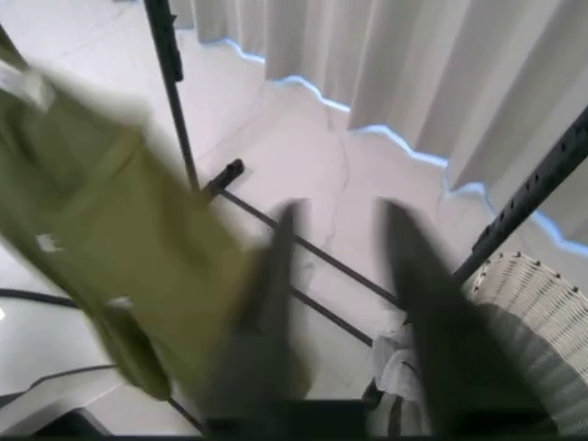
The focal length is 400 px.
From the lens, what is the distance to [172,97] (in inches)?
35.41

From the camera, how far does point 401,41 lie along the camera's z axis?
1.20 m

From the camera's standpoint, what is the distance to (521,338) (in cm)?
77.7

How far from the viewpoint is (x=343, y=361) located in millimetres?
1004

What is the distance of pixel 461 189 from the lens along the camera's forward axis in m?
1.33

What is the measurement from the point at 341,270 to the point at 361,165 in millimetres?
424

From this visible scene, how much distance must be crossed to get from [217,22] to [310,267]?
3.847 ft

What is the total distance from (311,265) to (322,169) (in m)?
0.38

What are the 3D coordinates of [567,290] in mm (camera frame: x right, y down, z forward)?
(470, 121, 656)

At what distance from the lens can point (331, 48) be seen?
4.517 feet

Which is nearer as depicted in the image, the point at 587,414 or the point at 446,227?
the point at 587,414

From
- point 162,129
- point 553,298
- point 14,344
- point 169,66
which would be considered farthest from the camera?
point 162,129

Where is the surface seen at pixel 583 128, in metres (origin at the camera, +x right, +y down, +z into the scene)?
(0.335, -0.107, 0.441)

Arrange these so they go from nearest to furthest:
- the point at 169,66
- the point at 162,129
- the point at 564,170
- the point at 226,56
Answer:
the point at 564,170, the point at 169,66, the point at 162,129, the point at 226,56

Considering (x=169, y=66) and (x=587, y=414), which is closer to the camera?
(x=587, y=414)

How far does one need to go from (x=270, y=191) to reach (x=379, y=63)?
0.54 meters

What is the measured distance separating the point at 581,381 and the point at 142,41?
187.1cm

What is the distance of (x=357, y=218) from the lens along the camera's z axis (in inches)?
49.45

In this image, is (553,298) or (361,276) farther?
(361,276)

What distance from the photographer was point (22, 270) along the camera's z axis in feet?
3.55

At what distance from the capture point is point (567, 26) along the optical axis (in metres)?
0.87

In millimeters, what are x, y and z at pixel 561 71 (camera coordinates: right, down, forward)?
(659, -367, 942)

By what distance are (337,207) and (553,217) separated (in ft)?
2.28
